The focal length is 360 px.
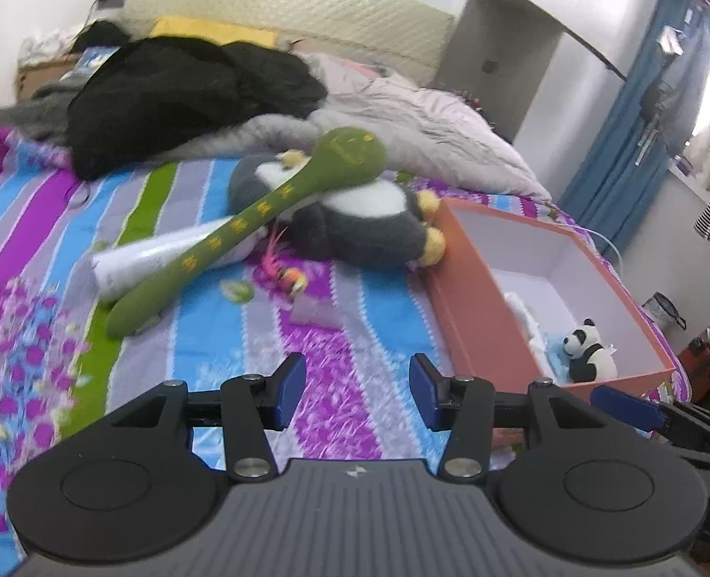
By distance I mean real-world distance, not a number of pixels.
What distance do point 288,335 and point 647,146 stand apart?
85.96 inches

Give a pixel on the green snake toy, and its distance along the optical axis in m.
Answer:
(245,227), 0.399 m

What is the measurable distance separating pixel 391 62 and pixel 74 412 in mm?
2077

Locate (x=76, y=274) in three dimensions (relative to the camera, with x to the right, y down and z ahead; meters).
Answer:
(-0.334, -0.013, 0.332)

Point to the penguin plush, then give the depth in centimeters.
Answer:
(359, 222), 45.7 centimeters

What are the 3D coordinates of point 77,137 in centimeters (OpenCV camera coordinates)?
(-49.6, -26.4, 44.9)

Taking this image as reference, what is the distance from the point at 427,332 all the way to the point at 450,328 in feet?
0.10

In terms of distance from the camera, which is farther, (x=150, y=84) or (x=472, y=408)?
(x=150, y=84)

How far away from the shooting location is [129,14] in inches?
43.77

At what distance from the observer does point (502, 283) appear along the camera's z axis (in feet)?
1.97

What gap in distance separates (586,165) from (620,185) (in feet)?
1.08

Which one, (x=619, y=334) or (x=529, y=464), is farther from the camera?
(x=619, y=334)

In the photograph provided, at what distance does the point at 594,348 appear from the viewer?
40.8 centimetres

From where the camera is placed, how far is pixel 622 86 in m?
1.61

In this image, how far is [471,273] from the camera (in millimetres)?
418

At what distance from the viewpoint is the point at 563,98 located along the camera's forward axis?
65.15 inches

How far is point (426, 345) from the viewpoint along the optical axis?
43.5 centimetres

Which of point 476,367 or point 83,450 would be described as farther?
point 476,367

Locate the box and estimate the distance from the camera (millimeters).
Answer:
[474,313], 404 millimeters

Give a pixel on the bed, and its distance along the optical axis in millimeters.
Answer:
(206, 336), 359 millimeters

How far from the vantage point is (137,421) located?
0.07m
